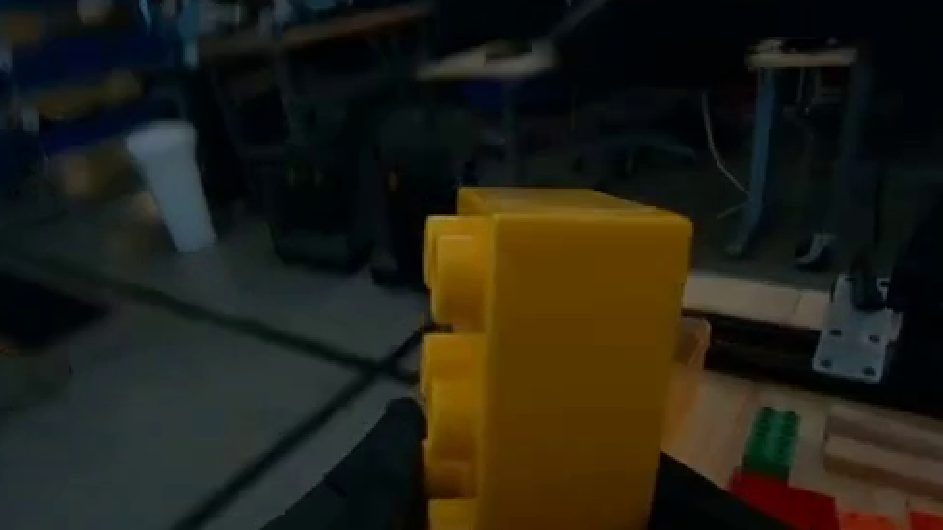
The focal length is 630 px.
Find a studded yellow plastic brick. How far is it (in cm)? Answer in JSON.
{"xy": [552, 419], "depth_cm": 6.8}
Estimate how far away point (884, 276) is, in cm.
61.9
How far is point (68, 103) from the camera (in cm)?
378.5
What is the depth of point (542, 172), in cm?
356.6
